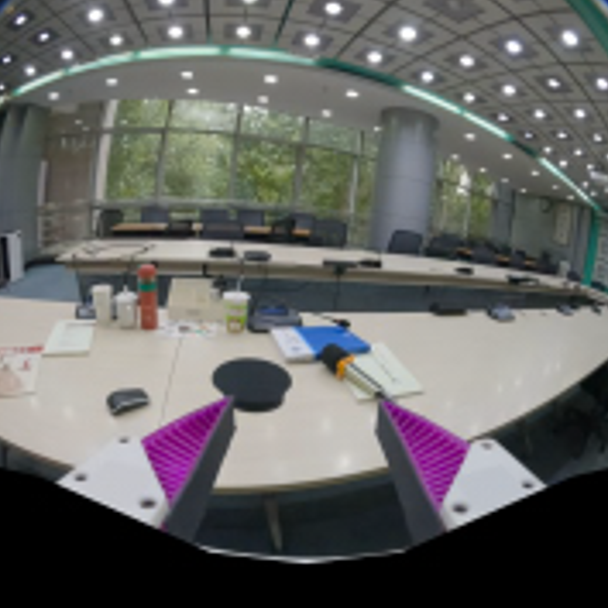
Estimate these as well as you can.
Prompt: depth of the surface at (x=111, y=132)
Answer in meters.
Response: 4.03 m

Prompt: Where in the image do you see the mouse, and how far from the camera (in meters)?
Response: (x=128, y=400), 0.56 m

Prompt: Give the pixel coordinates of any table.
Response: (x=77, y=393)

Prompt: Which of the surface at (x=187, y=235) and the surface at (x=94, y=252) is at the greater distance from the camera?
Response: The surface at (x=187, y=235)

